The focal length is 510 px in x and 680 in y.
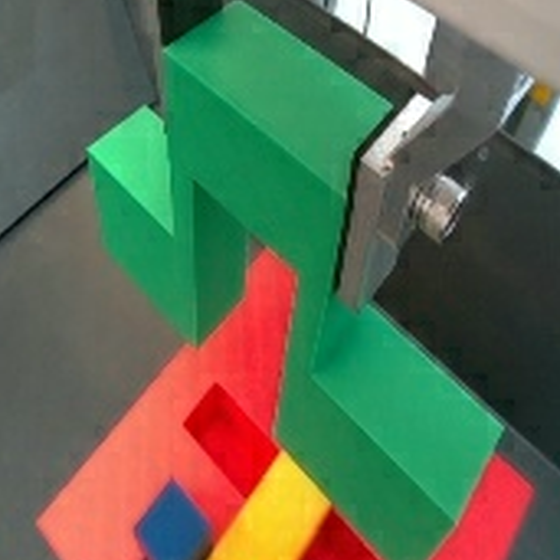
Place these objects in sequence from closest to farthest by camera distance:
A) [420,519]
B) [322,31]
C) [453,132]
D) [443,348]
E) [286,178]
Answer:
[453,132], [286,178], [420,519], [322,31], [443,348]

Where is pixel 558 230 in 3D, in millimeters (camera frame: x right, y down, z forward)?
(185, -24, 353)

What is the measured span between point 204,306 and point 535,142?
0.335 metres

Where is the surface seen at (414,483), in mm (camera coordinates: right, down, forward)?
(37, 43, 145)

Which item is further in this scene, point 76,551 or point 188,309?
point 76,551

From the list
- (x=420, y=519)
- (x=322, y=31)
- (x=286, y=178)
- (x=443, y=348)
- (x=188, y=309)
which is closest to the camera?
(x=286, y=178)

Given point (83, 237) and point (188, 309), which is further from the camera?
point (83, 237)

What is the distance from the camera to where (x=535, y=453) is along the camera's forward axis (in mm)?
417

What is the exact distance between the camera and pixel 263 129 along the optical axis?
0.414ft

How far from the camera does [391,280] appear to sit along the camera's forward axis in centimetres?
45.5

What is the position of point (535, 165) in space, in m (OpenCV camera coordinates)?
(0.168, -0.057, 0.350)

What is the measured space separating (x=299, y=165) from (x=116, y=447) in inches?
10.35

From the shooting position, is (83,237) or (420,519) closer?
(420,519)

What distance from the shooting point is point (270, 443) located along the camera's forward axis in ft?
1.146

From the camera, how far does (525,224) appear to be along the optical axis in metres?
0.365

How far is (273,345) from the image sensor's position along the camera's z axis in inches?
14.89

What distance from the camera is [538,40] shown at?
69 mm

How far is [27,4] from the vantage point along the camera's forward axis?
0.480 m

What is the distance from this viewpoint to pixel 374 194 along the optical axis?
109 mm

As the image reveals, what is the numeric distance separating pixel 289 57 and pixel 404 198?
52mm

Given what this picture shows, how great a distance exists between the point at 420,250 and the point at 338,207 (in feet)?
1.059

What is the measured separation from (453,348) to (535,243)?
0.324ft

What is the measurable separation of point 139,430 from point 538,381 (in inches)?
11.73
